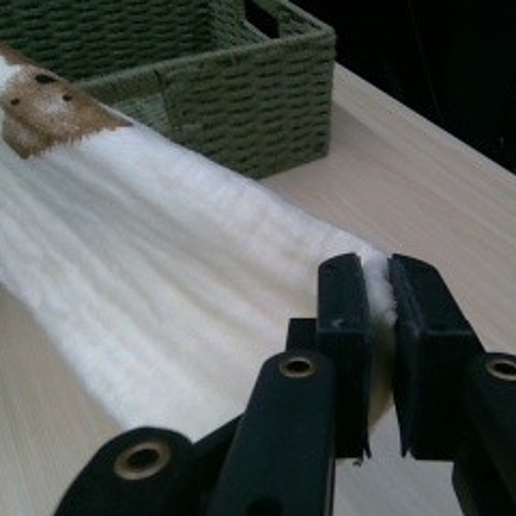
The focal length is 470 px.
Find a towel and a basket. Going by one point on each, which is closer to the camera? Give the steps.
Towel: at (158, 256), depth ≈ 11.3 cm
Basket: at (211, 67), depth ≈ 34.1 cm
Depths: 11.3 < 34.1
Answer: towel
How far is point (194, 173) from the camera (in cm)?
11.2
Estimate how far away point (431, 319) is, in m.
0.076
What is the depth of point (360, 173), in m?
0.446
